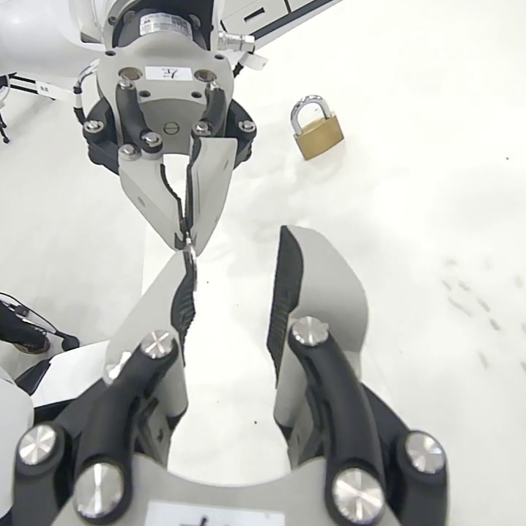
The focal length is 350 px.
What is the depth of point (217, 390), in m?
0.29
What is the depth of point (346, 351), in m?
0.09
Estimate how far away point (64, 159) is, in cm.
272.9
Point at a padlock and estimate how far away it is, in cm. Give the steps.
Position in the image: (319, 135)
Opposite edges: (294, 134), (333, 115)
Size in the image = √((333 - 294)² + (134 - 115)²) = 43 px
True size ≈ 4.1 cm
Depth = focal length · true size / size in the image = 350 · 4.1 / 43 = 33.4 cm
